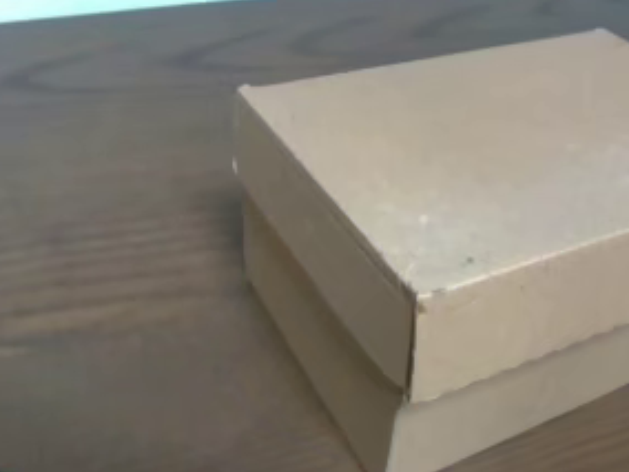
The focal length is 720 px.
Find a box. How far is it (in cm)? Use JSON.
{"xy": [528, 204], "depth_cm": 22.9}
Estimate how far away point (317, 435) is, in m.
0.28
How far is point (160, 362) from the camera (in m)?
0.30
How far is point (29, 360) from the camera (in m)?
0.30
